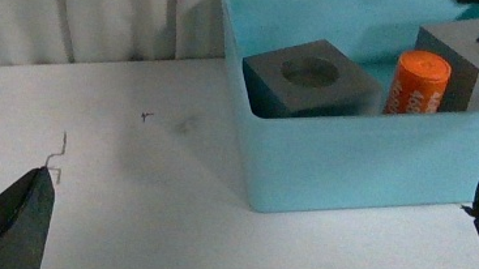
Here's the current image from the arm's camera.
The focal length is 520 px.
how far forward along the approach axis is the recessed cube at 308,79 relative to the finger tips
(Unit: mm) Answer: 326
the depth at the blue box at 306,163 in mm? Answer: 397
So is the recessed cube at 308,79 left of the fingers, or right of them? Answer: right
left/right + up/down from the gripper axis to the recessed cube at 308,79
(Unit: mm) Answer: 85 to the right / 179 down
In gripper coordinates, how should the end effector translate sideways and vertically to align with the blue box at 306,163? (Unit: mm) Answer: 68 to the right / 195 down
